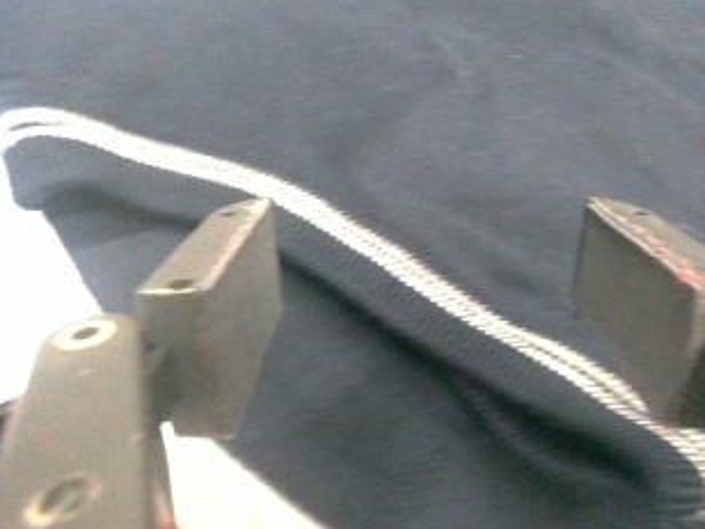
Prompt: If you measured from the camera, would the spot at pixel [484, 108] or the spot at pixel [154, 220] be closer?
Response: spot at pixel [154, 220]

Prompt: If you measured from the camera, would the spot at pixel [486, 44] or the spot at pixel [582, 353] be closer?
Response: spot at pixel [582, 353]

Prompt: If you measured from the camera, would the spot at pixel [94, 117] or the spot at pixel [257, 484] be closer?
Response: spot at pixel [257, 484]

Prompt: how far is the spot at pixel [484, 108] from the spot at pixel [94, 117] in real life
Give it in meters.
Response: 0.134

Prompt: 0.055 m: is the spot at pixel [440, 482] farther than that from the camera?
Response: Yep.

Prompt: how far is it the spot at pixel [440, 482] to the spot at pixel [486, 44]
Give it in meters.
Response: 0.184

